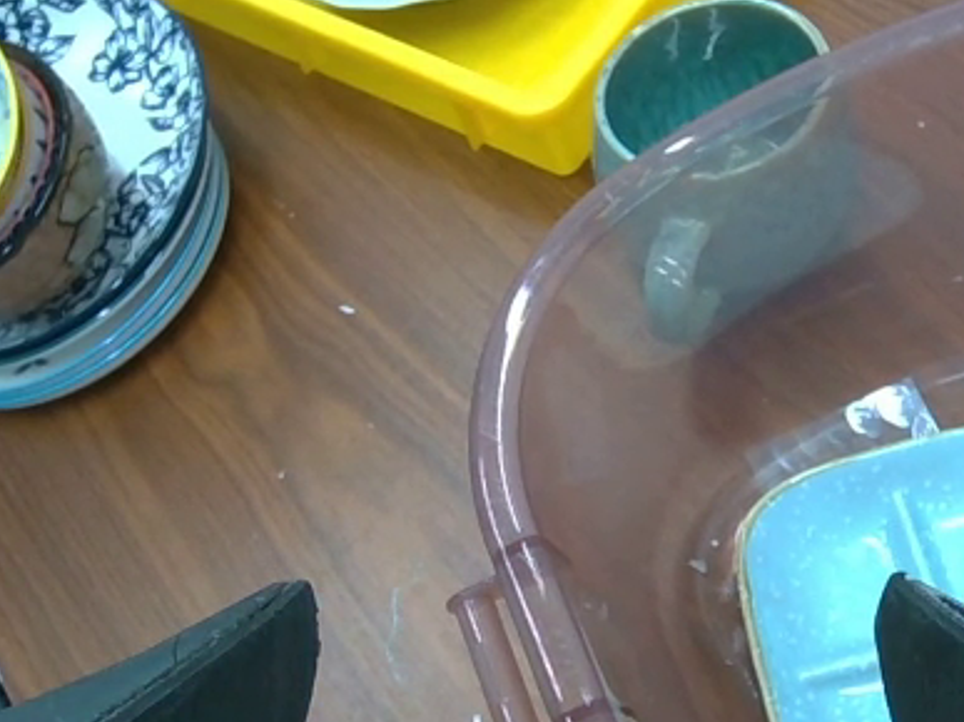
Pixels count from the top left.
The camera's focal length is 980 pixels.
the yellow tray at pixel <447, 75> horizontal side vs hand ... left
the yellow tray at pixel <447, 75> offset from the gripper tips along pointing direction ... 13.3 in
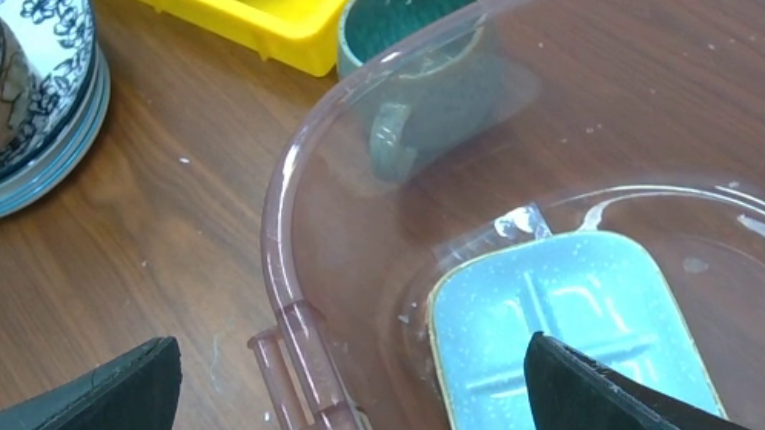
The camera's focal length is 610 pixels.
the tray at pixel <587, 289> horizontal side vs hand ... right
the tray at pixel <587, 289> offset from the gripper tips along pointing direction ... 5.5 in
